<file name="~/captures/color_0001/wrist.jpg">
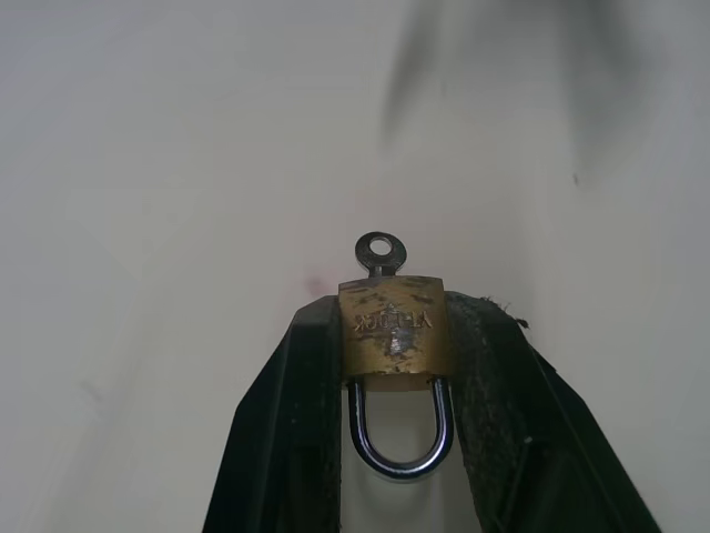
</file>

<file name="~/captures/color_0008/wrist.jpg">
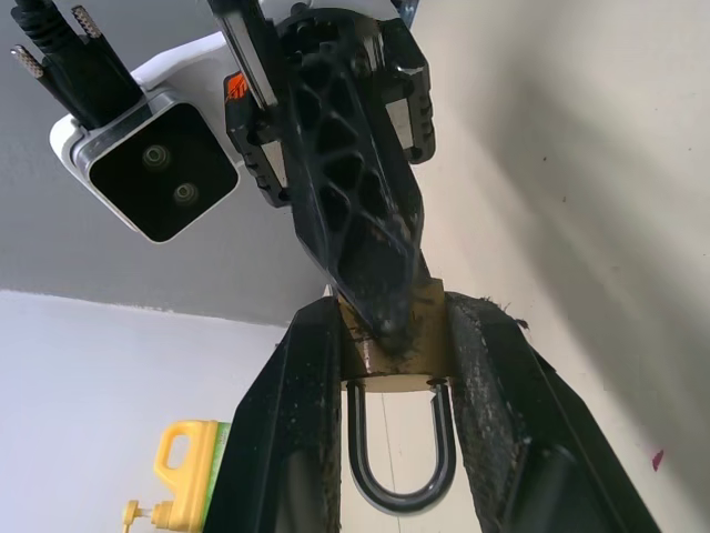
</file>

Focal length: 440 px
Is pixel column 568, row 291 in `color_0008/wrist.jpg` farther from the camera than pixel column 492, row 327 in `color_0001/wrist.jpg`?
Yep.
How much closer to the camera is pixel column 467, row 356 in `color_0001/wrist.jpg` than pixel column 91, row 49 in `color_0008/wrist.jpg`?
5.3 centimeters.
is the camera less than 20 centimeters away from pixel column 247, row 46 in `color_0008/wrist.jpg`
Yep.
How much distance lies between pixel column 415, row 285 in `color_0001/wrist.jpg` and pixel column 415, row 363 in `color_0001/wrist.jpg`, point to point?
About 1.7 centimeters.
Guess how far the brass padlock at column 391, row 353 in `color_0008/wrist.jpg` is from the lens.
About 8.5 centimeters.
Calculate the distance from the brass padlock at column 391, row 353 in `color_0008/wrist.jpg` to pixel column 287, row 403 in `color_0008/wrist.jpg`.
About 2.6 centimeters.
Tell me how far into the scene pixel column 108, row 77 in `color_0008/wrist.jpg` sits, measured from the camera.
About 13.5 centimeters.
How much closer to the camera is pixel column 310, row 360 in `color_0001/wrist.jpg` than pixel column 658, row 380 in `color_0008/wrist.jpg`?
6.5 centimeters.
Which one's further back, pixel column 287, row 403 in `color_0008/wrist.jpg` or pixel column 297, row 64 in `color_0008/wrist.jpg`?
Pixel column 297, row 64 in `color_0008/wrist.jpg`.
